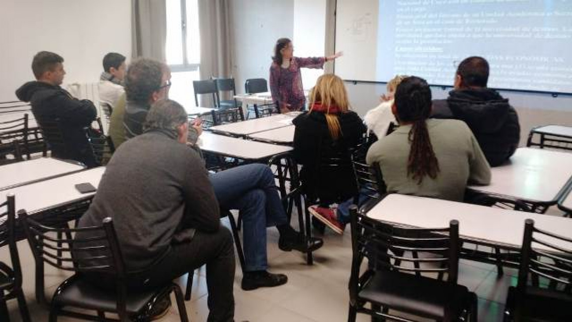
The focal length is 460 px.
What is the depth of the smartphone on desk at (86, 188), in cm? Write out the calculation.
Opposite edges: (76, 190), (95, 187)
True span ≈ 9.0 cm
Span in the image = √((95 − 76)² + (190 − 187)²) = 19 px
Depth = focal length × true span / span in the image = 460 × 9.0 / 19 = 217.9 cm
